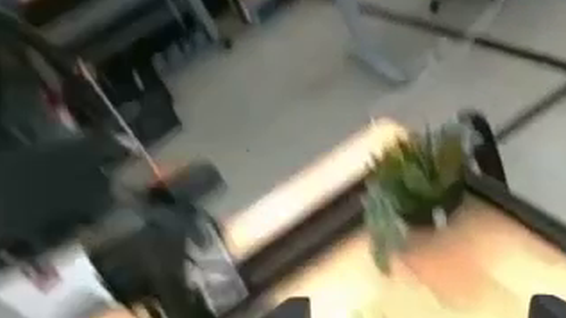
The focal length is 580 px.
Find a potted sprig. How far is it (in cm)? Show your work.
Position in the image: (415, 197)
Opposite edges: (367, 226), (463, 149)
Size in pixels = sqrt((463 - 367)^2 + (226 - 149)^2) = 123 px
Actual size: about 14.2 cm
Distance from the camera = focal length * actual size / size in pixels = 580 * 14.2 / 123 = 67.0 cm
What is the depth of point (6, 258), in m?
0.266
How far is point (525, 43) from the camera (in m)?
2.581
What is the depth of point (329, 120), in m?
2.793
